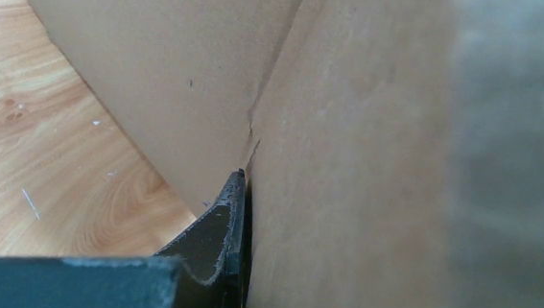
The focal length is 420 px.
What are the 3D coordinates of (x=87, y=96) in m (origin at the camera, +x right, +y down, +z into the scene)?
(-0.138, -0.043, 0.302)

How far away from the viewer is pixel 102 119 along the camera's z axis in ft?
0.992

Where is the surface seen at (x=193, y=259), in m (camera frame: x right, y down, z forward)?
(-0.014, 0.019, 0.075)

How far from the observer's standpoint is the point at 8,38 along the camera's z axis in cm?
28.7

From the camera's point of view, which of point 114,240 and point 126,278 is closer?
point 126,278

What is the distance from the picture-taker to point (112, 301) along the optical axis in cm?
3.2

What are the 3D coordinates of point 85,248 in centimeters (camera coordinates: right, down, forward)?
(-12.5, 6.3, 27.5)

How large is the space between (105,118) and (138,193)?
62 millimetres

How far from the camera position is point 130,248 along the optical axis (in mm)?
288

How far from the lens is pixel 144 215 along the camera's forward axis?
29.8cm

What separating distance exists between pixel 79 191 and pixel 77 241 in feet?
0.111

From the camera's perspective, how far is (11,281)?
1.26 inches

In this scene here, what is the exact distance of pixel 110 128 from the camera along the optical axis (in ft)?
0.996

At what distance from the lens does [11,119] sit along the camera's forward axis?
10.81 inches

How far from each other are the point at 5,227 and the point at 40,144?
0.192 ft

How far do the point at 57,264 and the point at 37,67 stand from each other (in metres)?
0.308

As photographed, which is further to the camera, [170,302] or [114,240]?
[114,240]

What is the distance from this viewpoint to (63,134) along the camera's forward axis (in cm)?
28.7
